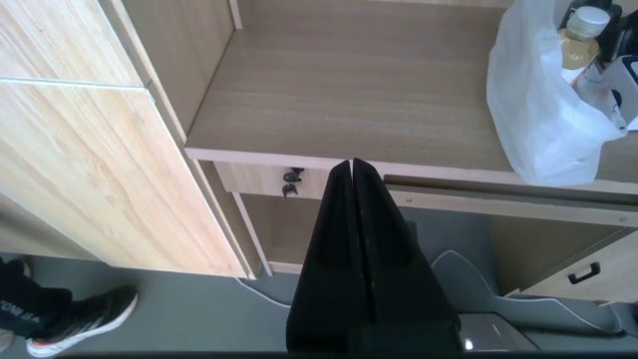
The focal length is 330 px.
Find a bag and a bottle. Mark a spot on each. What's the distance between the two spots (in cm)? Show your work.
Bag: pixel (554, 131), depth ≈ 40.8 cm
Bottle: pixel (588, 21), depth ≈ 40.5 cm
Gap across the image ≈ 14.3 cm
Depth gap = 40.8 - 40.5 = 0.3 cm
Distance = sqrt(gap across the image^2 + depth gap^2) = sqrt(14.3^2 + 0.3^2) = 14.3 cm
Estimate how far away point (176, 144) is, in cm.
52.1
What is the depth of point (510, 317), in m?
1.078
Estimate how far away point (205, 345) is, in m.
1.036
